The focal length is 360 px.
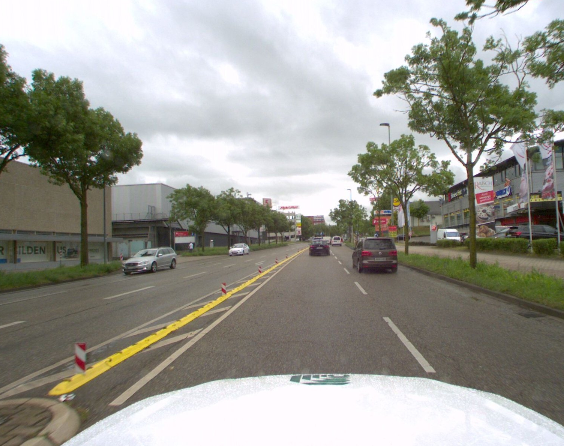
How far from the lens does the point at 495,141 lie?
1116 centimetres

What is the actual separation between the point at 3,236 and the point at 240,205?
27.8 m

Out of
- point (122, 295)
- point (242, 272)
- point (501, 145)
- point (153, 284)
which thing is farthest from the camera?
point (242, 272)

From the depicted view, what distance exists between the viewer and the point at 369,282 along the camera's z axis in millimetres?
12491

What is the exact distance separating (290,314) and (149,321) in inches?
115

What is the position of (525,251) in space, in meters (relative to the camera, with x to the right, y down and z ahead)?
(13.68, 1.56, 19.21)

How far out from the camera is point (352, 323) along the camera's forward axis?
21.4 feet

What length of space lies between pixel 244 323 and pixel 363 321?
2.26 meters

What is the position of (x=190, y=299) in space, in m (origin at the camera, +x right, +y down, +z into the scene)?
(-2.51, 2.11, 10.34)

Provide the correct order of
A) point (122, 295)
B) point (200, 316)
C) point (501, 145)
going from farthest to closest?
1. point (122, 295)
2. point (501, 145)
3. point (200, 316)

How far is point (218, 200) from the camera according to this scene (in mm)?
46363

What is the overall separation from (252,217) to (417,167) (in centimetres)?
4557

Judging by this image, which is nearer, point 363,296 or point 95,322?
point 95,322

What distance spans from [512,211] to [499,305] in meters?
45.3

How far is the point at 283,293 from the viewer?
1044 centimetres

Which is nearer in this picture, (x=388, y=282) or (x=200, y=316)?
(x=200, y=316)

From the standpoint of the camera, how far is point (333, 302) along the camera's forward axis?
28.8 ft

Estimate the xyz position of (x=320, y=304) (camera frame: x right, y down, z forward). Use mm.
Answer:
(909, 1899, 8409)

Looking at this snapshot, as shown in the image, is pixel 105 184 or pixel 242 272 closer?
pixel 242 272

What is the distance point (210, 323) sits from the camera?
6895mm

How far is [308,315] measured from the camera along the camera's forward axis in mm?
7414

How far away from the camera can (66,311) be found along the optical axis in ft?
32.2

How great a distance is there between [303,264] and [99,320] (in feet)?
49.0
